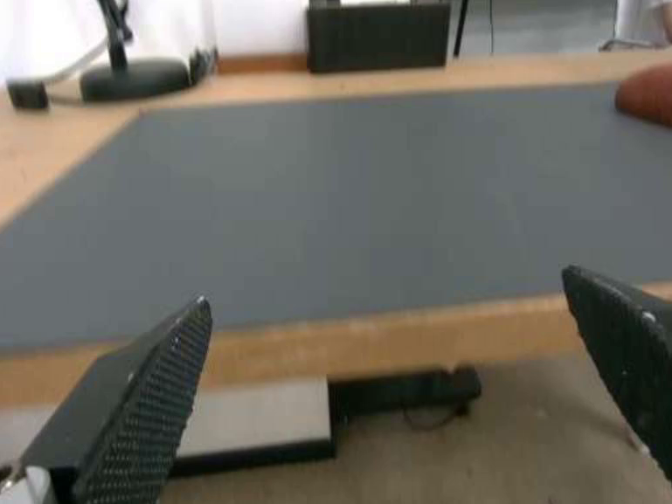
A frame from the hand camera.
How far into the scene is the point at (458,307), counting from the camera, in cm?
Somewhere near 21 cm.
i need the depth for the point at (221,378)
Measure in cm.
Somewhere near 21 cm.
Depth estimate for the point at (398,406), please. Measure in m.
It's 1.21 m away.
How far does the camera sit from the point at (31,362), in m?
Approximately 0.20 m.
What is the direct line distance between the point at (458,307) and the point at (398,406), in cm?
Roughly 106 cm.
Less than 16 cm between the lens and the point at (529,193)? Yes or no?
no
